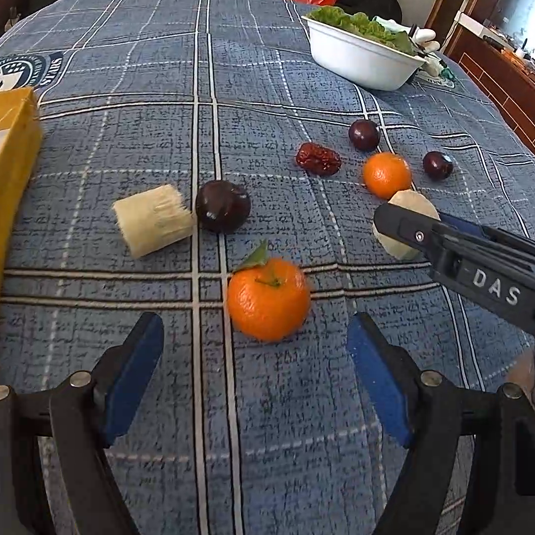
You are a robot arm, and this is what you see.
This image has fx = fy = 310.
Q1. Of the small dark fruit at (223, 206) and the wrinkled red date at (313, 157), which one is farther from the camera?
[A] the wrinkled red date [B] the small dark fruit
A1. A

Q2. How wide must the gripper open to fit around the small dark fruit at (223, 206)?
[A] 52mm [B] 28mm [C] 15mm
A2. B

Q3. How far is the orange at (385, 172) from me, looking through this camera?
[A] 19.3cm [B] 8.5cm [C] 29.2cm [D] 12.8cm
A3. A

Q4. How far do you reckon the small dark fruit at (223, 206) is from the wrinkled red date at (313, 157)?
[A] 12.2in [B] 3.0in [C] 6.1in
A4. B

